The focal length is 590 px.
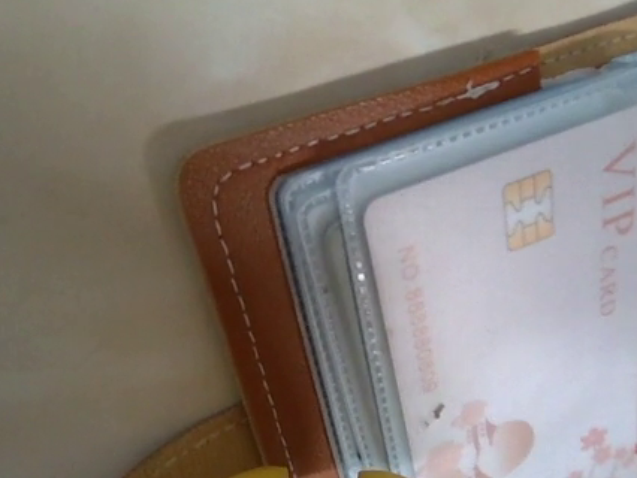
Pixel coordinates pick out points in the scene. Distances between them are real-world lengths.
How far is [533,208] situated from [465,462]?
48 mm

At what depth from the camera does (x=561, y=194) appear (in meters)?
0.093

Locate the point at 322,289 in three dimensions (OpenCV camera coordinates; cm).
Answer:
(0.1, 0.7, 8.5)

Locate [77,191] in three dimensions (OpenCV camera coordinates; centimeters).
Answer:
(-3.0, -0.6, 7.3)

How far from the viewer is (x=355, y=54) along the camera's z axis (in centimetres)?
8.3

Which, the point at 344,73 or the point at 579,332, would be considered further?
the point at 579,332

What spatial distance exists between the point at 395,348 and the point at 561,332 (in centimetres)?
3.3

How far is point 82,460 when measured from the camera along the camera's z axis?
8.4 centimetres

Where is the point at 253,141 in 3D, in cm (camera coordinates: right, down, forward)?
(-0.9, -1.3, 7.8)

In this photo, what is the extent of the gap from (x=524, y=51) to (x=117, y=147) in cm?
6.2

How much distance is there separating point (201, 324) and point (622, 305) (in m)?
0.075

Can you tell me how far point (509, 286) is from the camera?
0.311 feet

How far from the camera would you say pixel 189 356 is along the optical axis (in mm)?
86

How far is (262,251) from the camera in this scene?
83 mm

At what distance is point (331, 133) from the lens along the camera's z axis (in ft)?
0.267

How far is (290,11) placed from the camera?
0.078 metres

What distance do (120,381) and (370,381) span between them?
0.125 ft

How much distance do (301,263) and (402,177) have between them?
0.019 metres

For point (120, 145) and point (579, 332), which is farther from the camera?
point (579, 332)

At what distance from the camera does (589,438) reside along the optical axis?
115 millimetres
